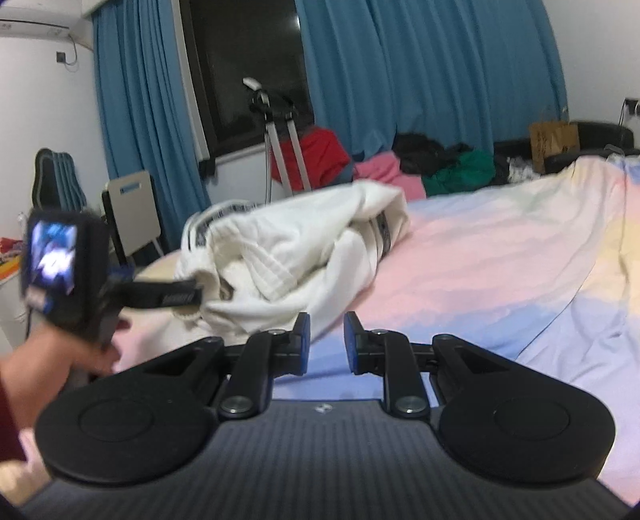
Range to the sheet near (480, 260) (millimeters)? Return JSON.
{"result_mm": 342}
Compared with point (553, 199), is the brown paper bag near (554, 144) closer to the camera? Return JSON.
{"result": false}
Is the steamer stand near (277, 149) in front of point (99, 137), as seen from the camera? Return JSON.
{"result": true}
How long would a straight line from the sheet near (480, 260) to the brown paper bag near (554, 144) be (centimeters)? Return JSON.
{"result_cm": 124}
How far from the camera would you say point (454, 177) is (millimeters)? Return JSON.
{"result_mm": 1081}
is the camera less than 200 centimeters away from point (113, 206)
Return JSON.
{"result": true}
